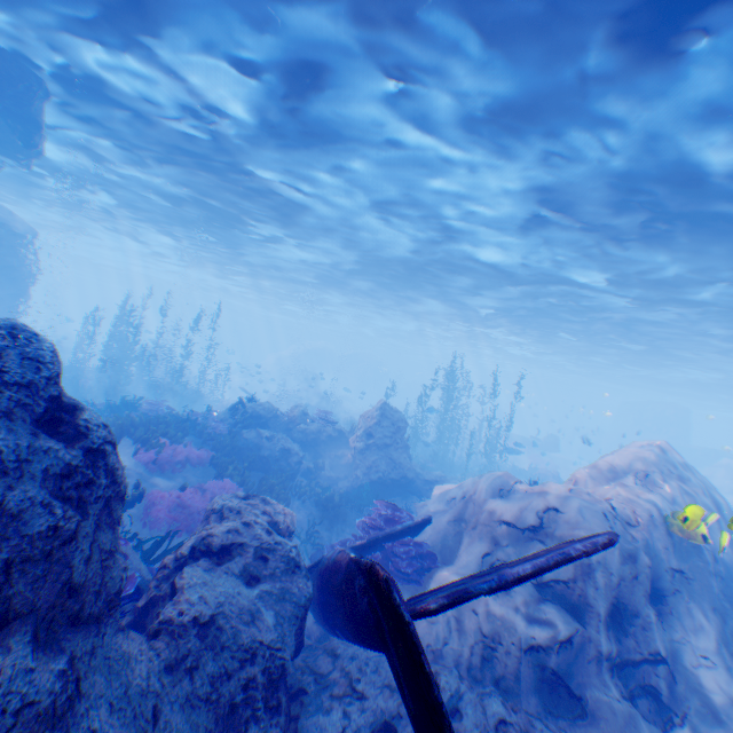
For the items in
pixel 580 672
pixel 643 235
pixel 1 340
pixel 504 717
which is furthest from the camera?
pixel 643 235

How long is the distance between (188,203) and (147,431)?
551 inches

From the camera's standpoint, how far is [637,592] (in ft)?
22.0

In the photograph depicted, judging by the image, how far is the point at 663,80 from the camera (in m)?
7.43

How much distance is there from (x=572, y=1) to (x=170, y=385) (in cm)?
3349

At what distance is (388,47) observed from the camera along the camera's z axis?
8109 mm

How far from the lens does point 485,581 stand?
3.30 m

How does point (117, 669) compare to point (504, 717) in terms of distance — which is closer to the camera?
point (117, 669)

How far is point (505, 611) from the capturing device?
21.1 feet

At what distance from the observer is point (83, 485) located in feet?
12.7

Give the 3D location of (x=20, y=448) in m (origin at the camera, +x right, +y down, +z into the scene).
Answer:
(-3.21, 0.76, 3.39)

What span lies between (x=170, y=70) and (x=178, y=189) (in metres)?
9.33

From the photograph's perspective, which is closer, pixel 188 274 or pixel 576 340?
pixel 576 340

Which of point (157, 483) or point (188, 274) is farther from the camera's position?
point (188, 274)

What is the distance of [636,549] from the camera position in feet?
23.1

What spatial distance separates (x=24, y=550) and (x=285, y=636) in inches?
130

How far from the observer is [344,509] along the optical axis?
47.6ft

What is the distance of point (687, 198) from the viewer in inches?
421

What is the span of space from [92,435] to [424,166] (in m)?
11.9

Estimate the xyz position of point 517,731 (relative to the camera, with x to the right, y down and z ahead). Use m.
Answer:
(1.87, 4.54, 4.56)

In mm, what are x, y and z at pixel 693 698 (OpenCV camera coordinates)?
(5357, 5432, 6004)

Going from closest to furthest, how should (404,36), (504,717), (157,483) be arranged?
(504,717)
(404,36)
(157,483)

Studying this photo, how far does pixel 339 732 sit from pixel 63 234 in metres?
47.5
